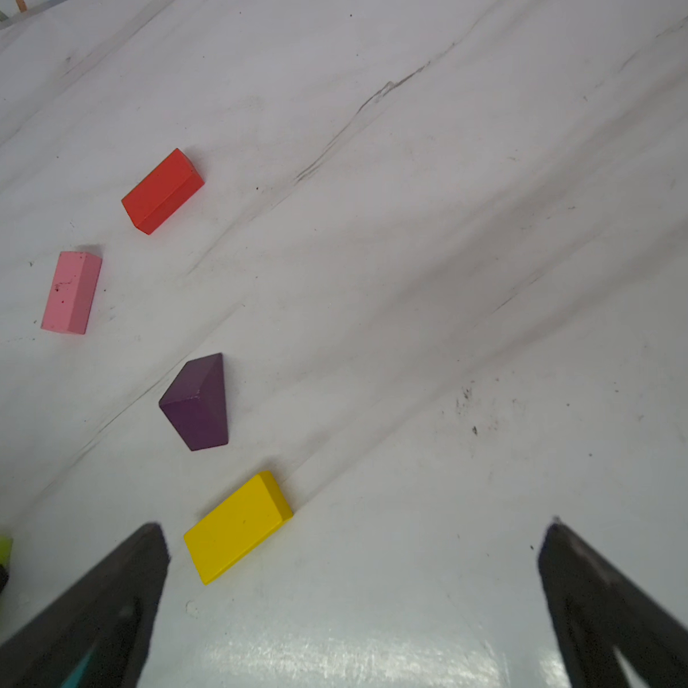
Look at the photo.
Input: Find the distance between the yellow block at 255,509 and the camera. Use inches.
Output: 8.8 in.
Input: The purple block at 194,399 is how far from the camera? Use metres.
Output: 0.233 m.
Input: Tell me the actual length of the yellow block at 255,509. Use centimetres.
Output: 6.4 cm end to end.
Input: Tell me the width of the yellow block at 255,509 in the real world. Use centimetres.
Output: Probably around 3.1 cm.
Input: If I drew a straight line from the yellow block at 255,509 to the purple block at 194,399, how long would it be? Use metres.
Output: Roughly 0.071 m in a straight line.
